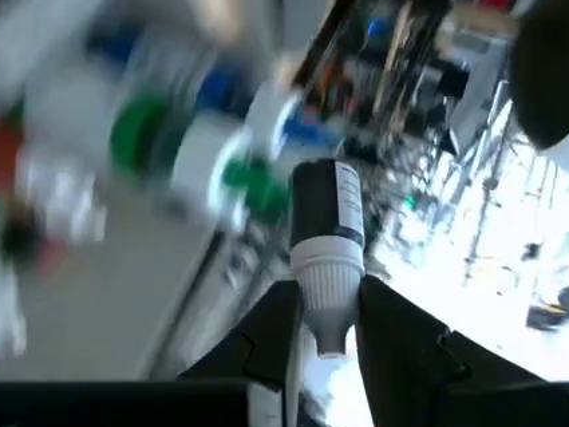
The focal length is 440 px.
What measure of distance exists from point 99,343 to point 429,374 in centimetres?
29.4

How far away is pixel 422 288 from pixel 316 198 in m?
3.675

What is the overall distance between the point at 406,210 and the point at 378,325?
3.810 metres

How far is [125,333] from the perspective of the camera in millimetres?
339

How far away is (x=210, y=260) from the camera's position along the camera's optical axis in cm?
45.8

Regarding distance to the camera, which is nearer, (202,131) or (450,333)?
(450,333)

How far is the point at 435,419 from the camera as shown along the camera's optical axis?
59 mm

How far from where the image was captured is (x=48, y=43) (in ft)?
0.437

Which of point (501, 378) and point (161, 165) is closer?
point (501, 378)

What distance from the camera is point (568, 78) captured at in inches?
11.94

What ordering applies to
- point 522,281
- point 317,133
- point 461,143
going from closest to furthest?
1. point 317,133
2. point 522,281
3. point 461,143

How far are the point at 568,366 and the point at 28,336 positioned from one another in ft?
11.661

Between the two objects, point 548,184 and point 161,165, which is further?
point 548,184

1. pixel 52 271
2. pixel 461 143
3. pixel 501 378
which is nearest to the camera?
pixel 501 378

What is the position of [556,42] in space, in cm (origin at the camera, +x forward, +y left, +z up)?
(30.3, -19.1, 12.0)

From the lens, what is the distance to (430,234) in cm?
362.0

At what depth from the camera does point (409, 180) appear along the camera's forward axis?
12.370ft

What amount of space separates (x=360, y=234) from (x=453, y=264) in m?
3.656

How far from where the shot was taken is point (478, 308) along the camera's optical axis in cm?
333.5

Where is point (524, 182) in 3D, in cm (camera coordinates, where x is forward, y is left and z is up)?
(337.5, -187.2, 24.0)

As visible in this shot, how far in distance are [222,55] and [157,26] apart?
0.030 meters

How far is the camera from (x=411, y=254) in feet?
11.973

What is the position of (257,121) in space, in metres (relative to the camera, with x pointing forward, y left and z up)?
(0.185, 0.011, 0.039)
